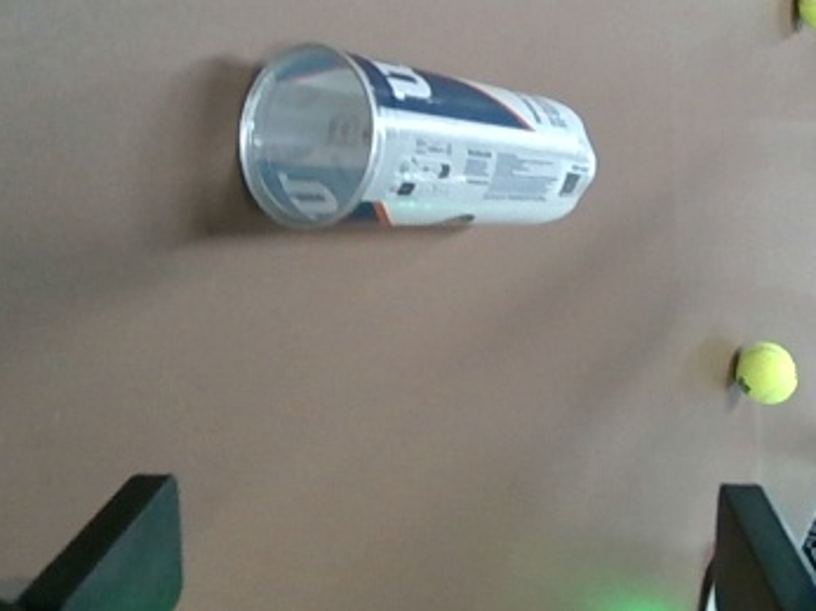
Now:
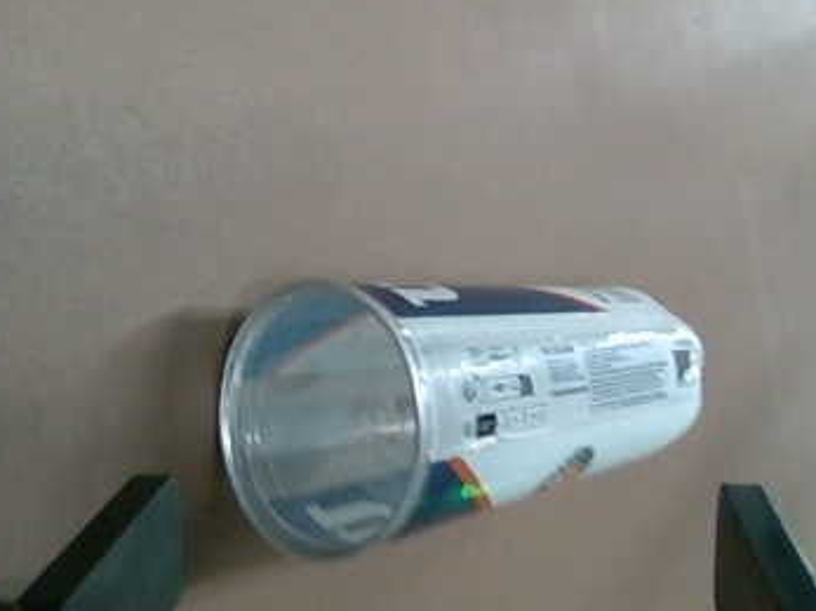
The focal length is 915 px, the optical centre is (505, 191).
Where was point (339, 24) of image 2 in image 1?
out of view
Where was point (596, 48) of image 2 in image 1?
out of view
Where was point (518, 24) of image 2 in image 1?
out of view
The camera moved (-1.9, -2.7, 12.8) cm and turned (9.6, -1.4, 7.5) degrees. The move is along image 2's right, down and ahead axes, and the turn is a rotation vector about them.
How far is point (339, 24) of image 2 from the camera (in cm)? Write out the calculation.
In image 1: out of view, so can't triangulate
Depth ≈ 33.2 cm
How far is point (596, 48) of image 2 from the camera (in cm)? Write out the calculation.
In image 1: out of view, so can't triangulate
Depth ≈ 50.4 cm
